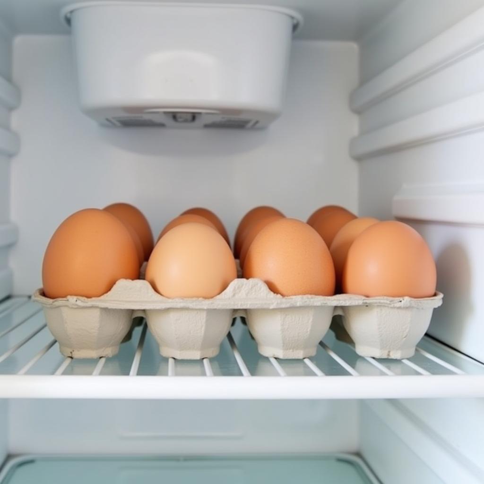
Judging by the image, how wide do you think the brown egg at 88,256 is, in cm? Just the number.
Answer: 4.2
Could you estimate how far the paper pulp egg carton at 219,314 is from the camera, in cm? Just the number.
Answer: 47.7
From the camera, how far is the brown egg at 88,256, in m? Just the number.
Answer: 0.479
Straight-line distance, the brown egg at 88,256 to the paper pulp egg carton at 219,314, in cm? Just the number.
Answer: 7.1
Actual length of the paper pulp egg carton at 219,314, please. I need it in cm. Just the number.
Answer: 18.8
